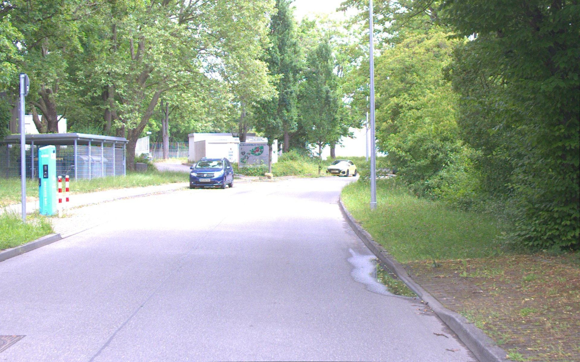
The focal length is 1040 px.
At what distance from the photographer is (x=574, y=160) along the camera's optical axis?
13.9 metres

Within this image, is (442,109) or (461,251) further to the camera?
(442,109)

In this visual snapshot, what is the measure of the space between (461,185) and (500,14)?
16.0 meters

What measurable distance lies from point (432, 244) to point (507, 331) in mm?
7942

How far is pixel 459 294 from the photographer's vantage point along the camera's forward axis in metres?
11.6

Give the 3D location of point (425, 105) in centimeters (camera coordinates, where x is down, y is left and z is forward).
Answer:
(-222, -429, 3231)

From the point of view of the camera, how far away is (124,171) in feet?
183

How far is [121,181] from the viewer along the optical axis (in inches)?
1875

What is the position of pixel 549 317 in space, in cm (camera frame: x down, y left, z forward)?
(126, -235, 931)

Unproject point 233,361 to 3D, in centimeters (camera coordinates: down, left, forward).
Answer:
(140, 41, 788)

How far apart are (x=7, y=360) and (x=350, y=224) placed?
18181mm

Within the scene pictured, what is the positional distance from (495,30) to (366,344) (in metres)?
6.15

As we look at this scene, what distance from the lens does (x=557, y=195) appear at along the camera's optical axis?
14.4m

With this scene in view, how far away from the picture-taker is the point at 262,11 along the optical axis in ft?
192

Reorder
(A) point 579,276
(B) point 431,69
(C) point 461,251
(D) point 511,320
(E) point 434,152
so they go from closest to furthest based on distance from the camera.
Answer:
1. (D) point 511,320
2. (A) point 579,276
3. (C) point 461,251
4. (E) point 434,152
5. (B) point 431,69

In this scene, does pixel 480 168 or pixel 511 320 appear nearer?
pixel 511 320

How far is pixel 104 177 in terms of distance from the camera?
48.5 meters

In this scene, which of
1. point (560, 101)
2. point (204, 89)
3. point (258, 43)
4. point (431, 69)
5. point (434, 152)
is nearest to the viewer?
point (560, 101)

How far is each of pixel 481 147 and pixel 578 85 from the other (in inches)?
529

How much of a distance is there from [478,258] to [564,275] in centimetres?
260

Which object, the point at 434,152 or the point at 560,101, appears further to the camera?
the point at 434,152

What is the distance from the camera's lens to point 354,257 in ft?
55.3

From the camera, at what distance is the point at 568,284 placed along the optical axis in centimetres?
1139
